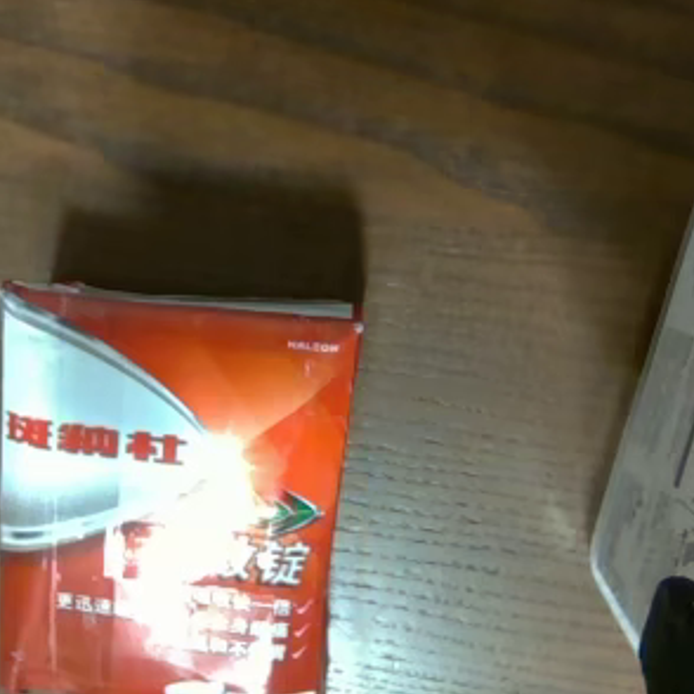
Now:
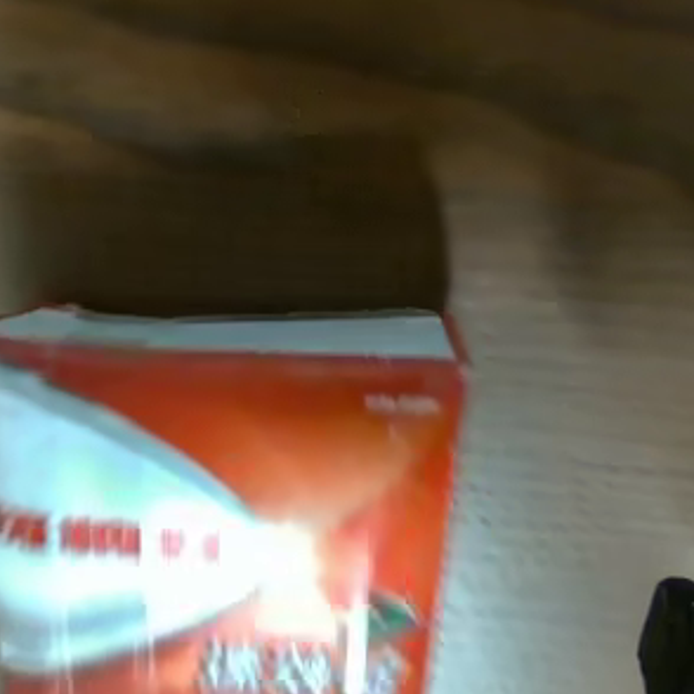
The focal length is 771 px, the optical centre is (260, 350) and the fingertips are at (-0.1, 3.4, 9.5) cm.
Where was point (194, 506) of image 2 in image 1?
[159, 418]
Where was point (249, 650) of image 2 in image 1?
[192, 533]
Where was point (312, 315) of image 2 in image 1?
[259, 296]
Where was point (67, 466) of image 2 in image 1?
[69, 383]
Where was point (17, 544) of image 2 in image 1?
[26, 444]
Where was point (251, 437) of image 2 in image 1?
[204, 368]
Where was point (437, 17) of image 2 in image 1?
[364, 90]
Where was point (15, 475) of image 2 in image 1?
[30, 389]
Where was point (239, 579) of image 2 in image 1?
[188, 476]
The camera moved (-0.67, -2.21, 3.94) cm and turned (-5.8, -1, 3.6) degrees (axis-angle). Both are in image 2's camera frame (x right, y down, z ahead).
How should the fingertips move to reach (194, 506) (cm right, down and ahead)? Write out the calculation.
Same point in image 1: (159, 418)
Lens distortion: small
With the camera's turn undone = (159, 418) rotated by (5.8, 1, -3.6) degrees = (175, 346)
Parallax in y = 346 - 506 = -160 px
Pixels from centre = 346 - 350 = -4 px
Depth = (focal length · move down - pixels from centre · move ahead) / parallax = (771 · (-2.21) - (-4) · 3.94) / (-160) = (-1703.91 - (-15.76)) / (-160) = -1688.15 / (-160) = 10.6 cm
Right of the camera = (x - centre x) · depth / focal length = (194 - 260) · 10.6 / 771 = -0.9 cm
Down from the camera = (y - centre y) · depth / focal length = (506 - 350) · 10.6 / 771 = 2.1 cm
From the fingertips = (right, down, depth) - fingertips = (-0.9, 2.1, 10.6) - (-0.1, 3.4, 9.5) = (-0.8, -1.3, 1.1) cm
Between the fingers? maybe
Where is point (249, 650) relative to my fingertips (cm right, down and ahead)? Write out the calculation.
Same point in image 1: (192, 533)
Lens distortion: small
With the camera's turn undone = (192, 533) rotated by (5.8, 1, -3.6) degrees = (216, 455)
Parallax in y = 455 - 650 = -195 px
Pixels from centre = 455 - 350 = 105 px
Depth = (focal length · move down - pixels from centre · move ahead) / parallax = (771 · (-2.21) - 105 · 3.94) / (-195) = (-1703.91 - 413.7) / (-195) = -2117.61 / (-195) = 10.9 cm
Right of the camera = (x - centre x) · depth / focal length = (249 - 260) · 10.9 / 771 = -0.2 cm
Down from the camera = (y - centre y) · depth / focal length = (650 - 350) · 10.9 / 771 = 4.2 cm
From the fingertips = (right, down, depth) - fingertips = (-0.2, 4.2, 10.9) - (-0.1, 3.4, 9.5) = (-0.1, 0.8, 1.4) cm
Between the fingers? maybe
